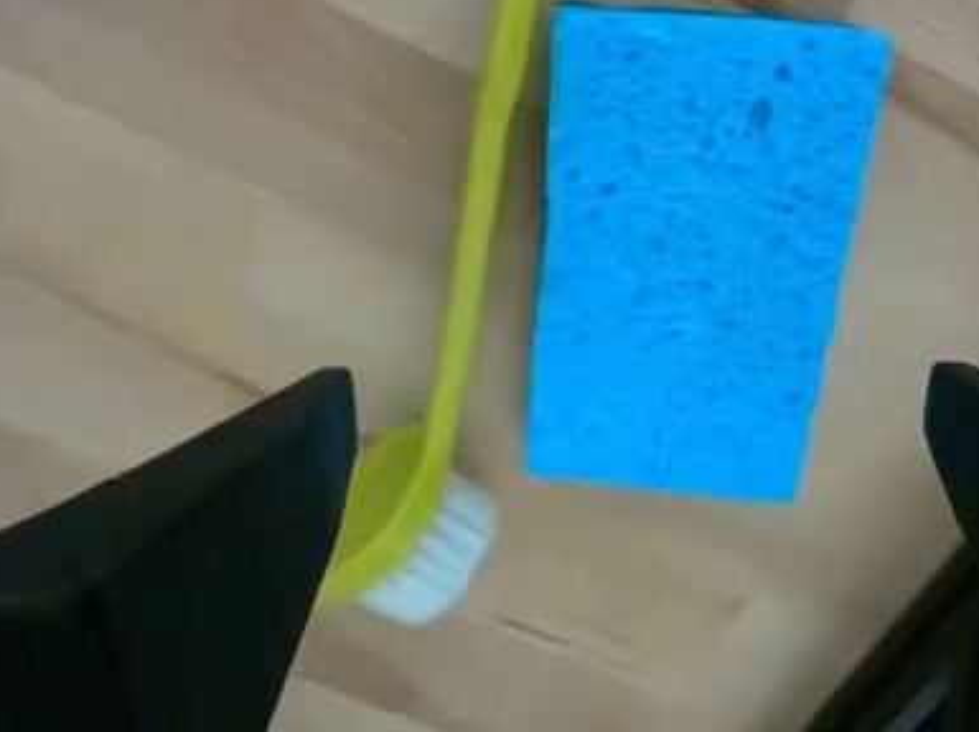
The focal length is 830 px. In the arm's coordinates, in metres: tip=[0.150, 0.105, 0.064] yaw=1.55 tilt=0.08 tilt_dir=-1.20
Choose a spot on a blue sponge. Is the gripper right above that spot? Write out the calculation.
Blue sponge: at (710, 105)
Going straight down, the gripper lands at: (661, 244)
Gap right in the image ≈ 0.008 m
Gap up in the image ≈ 0.027 m
Image right, in the arm's axes = (cos(yaw), sin(yaw)) = (cos(1.55), sin(1.55)) = (0.021, 1.000)
Image up, in the arm's axes = (-sin(yaw), cos(yaw)) = (-1.000, 0.021)
Move = gap right · image right + gap up · image up = 0.008 · (0.021, 1.000) + 0.027 · (-1.000, 0.021) = (-0.027, 0.009) m
New position = tip + move = (0.150, 0.105) + (-0.027, 0.009) = (0.123, 0.114) m
Distance to move = √((-0.027)² + 0.009²) = 0.028 m
Lined up (within 0.02 m)? 0.028 ≥ 0.02, so no
